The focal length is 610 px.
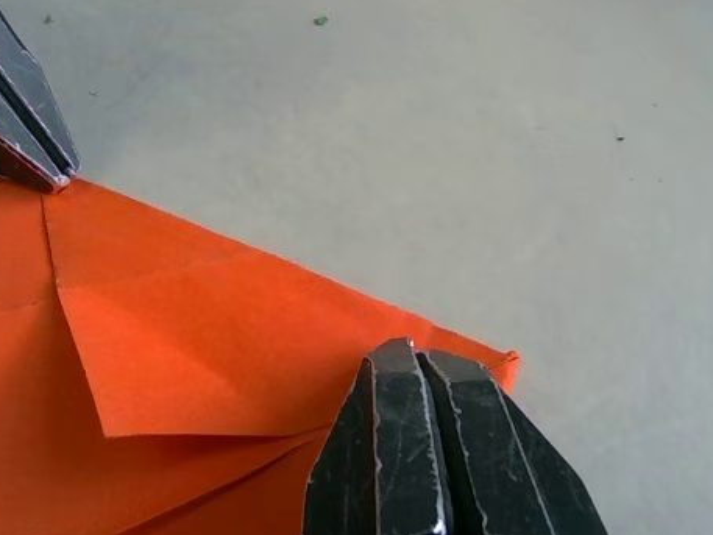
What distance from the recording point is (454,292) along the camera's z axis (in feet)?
0.397

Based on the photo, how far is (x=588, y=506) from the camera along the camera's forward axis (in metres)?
0.063

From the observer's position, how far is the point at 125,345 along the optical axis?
10.0 cm

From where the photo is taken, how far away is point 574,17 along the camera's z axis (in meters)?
0.187

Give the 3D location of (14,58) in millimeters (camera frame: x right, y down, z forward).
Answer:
(-66, -40, 120)

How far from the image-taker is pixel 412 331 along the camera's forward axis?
11.4cm

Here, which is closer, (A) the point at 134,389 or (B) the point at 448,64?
(A) the point at 134,389

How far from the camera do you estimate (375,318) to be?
11.5 cm

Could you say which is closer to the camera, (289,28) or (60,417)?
(60,417)

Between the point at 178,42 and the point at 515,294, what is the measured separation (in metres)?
0.103

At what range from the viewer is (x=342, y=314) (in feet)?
0.367

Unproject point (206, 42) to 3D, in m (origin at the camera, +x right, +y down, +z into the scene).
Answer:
(-0.038, -0.056, 0.156)

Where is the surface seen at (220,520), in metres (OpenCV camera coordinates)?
(-0.020, 0.036, 0.087)

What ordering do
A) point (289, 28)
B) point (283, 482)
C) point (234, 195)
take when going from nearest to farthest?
point (283, 482) → point (234, 195) → point (289, 28)

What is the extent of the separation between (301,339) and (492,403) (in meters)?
0.042

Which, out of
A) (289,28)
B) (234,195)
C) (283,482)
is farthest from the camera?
(289,28)

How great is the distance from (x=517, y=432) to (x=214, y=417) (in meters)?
0.048

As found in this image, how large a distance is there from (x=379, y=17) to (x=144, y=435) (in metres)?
0.130

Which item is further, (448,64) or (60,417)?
(448,64)

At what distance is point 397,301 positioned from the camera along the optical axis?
118 millimetres

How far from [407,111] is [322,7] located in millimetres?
45

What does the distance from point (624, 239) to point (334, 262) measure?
0.217ft

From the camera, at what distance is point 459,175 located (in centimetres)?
14.0
